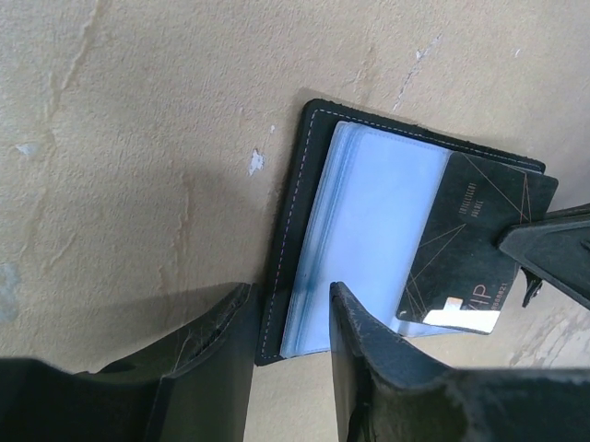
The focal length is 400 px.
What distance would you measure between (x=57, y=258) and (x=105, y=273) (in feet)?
0.046

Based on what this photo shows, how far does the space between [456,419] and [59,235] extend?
4.58 inches

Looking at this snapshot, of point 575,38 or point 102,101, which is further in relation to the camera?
point 575,38

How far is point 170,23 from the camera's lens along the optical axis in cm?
11.0

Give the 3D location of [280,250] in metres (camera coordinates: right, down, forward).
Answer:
(-0.005, 0.011, 0.147)

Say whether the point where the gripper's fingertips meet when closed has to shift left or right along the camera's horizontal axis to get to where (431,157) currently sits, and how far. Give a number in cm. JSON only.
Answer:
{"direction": "right", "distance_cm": 5.7}

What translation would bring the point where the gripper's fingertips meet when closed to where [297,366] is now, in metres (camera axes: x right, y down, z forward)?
(0.002, 0.040, 0.033)

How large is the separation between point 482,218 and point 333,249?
79 millimetres

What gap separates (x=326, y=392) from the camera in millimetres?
198

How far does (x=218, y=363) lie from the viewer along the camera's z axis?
84mm

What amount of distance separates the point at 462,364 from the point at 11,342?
0.247 metres

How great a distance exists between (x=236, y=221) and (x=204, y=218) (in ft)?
0.038

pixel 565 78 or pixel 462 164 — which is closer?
pixel 462 164

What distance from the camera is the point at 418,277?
7.18 inches

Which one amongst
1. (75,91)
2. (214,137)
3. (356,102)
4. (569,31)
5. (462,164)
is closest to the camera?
(75,91)

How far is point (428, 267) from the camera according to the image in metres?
0.182

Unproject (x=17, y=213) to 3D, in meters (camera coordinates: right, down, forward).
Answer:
(-0.074, -0.002, 0.108)

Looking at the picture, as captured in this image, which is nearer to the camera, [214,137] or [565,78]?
[214,137]

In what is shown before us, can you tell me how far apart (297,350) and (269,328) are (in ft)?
0.058

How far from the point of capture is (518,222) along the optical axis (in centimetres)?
18.7

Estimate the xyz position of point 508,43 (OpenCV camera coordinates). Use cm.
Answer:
(9.8, -8.1, 17.6)

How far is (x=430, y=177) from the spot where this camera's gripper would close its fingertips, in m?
0.075

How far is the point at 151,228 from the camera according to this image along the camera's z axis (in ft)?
0.416

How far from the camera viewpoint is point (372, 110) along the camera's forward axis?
0.152 metres

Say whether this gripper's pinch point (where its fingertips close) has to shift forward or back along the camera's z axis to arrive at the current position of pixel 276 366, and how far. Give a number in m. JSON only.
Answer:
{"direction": "forward", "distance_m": 0.026}

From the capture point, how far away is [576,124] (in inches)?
8.94

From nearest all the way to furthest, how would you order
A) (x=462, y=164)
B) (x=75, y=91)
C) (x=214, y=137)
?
1. (x=75, y=91)
2. (x=214, y=137)
3. (x=462, y=164)
